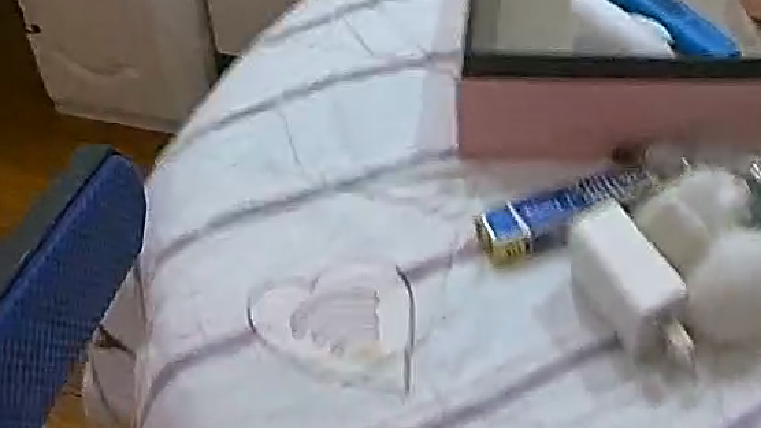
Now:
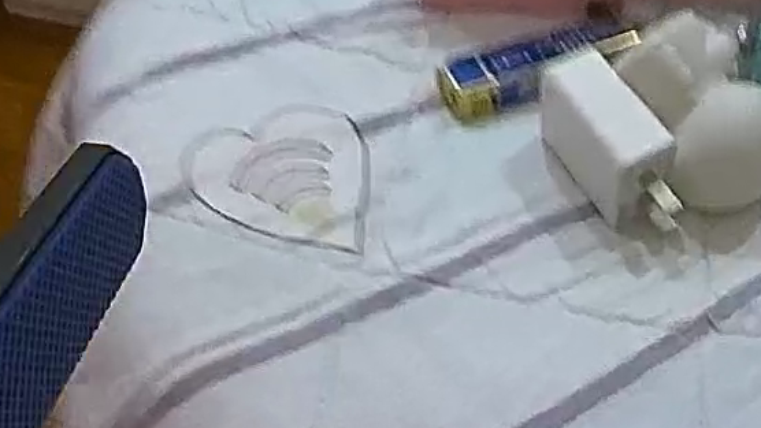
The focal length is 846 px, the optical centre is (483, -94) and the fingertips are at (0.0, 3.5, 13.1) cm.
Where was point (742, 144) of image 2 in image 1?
[749, 288]
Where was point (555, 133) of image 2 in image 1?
[583, 277]
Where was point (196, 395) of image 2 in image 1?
out of view
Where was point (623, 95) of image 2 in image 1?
[642, 247]
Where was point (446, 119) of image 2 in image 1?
[483, 266]
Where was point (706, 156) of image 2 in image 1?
[717, 301]
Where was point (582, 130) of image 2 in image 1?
[605, 281]
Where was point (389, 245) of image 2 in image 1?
[433, 382]
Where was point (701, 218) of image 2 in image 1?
[713, 350]
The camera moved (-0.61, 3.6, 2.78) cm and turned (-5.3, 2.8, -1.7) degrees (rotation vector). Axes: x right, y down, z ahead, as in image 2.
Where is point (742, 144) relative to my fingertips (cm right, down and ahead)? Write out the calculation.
Match in image 1: (749, 288)
Lens distortion: too large to triangulate
Depth ≈ 25.9 cm
Right of the camera ≈ 8.4 cm
Down from the camera ≈ 7.8 cm
Offset = (right, down, depth) - fingertips = (8.4, 7.8, 25.9) - (0.0, 3.5, 13.1) = (8.4, 4.3, 12.8) cm
Is that point where the fingertips would close? no
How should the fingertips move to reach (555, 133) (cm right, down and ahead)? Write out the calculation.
Match in image 1: (583, 277)
Lens distortion: too large to triangulate
Depth ≈ 28.4 cm
Right of the camera ≈ 2.5 cm
Down from the camera ≈ 7.8 cm
Offset = (right, down, depth) - fingertips = (2.5, 7.8, 28.4) - (0.0, 3.5, 13.1) = (2.5, 4.3, 15.3) cm
Is that point where the fingertips would close? no
